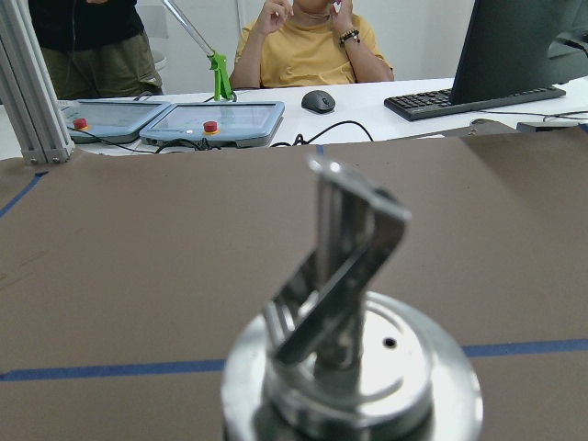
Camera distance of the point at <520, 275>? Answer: 380 mm.
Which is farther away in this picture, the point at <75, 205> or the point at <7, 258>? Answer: The point at <75, 205>.
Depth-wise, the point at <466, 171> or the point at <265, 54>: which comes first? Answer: The point at <466, 171>.
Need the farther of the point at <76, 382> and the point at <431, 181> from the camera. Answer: The point at <431, 181>.
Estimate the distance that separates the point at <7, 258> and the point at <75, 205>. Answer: 109 mm.
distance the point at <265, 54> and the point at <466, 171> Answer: 1054 mm.
